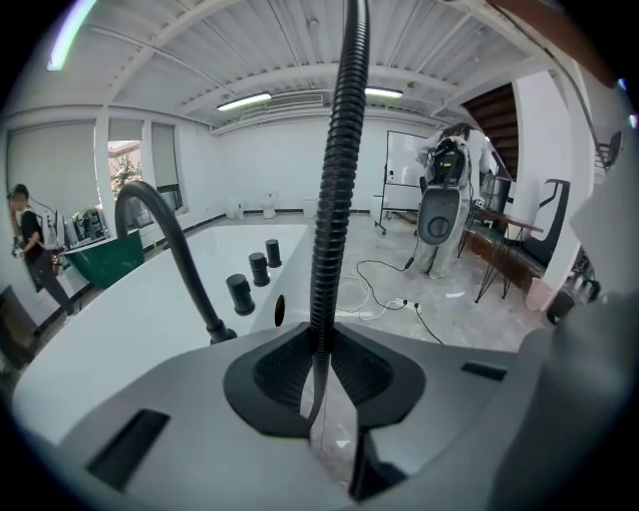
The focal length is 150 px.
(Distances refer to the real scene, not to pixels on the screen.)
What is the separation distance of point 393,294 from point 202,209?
4.497 m

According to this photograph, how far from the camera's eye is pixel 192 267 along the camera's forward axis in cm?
16.4

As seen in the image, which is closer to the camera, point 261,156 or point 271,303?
point 271,303

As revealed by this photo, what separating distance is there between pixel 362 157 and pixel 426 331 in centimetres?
386.5

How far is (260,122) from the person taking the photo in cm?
295.8

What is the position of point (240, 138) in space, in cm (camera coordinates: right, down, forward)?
(-216.3, -319.5, 319.2)

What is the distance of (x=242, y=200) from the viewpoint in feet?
13.222

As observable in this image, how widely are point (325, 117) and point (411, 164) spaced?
95.33 inches

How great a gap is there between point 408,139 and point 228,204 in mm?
4277

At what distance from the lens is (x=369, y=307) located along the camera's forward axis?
1.025 m

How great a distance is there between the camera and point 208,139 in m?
2.867

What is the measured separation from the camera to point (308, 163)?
3461 millimetres

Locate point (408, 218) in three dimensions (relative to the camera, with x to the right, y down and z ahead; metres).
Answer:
(2.118, -0.872, 3.225)

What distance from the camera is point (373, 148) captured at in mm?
3140

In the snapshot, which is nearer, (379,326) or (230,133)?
(379,326)

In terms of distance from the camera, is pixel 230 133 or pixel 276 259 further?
pixel 230 133

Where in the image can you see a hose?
(335, 198)

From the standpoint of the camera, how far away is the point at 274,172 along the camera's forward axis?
3.612 meters
